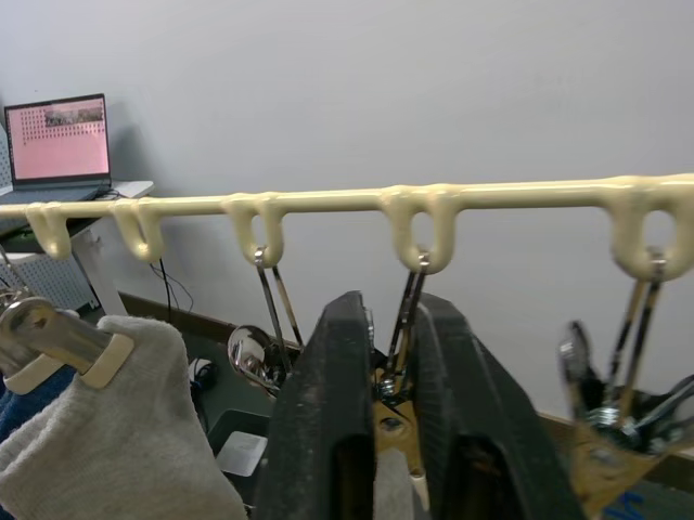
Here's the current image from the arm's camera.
Point (318,355) is at a depth of 0.073 meters.
Point (98,126) and point (318,355) are 1.182 meters apart.
The range from the camera to point (98,126) is 1.029 meters.
